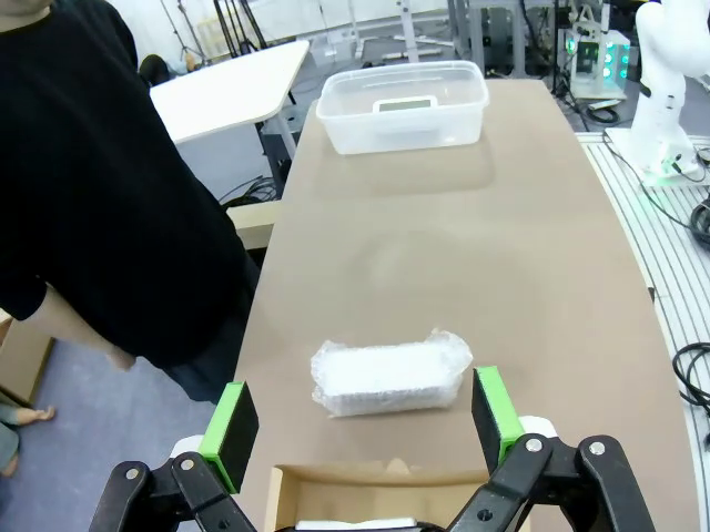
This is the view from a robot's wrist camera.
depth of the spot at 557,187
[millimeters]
636 mm
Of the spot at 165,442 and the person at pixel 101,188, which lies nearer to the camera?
the person at pixel 101,188
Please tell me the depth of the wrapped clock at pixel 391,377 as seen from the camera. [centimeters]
40.9 cm
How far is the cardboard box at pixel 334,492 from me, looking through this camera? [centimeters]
41.2 cm
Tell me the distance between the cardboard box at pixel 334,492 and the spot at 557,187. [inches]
23.2 in
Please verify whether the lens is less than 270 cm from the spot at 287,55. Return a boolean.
true
